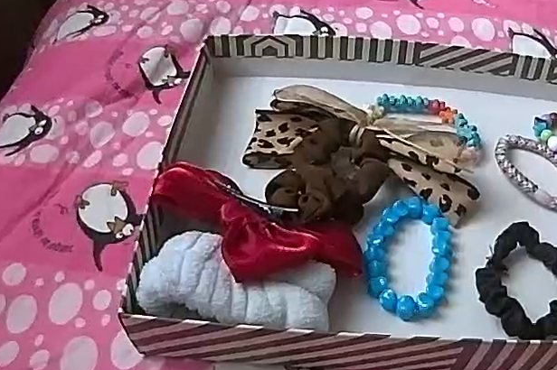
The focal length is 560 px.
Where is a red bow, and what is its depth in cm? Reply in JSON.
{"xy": [260, 245], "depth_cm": 24.2}
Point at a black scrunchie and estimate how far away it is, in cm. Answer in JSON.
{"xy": [496, 298], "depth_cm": 25.0}
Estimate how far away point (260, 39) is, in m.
0.357
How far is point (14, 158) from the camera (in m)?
0.329
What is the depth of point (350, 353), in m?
0.232
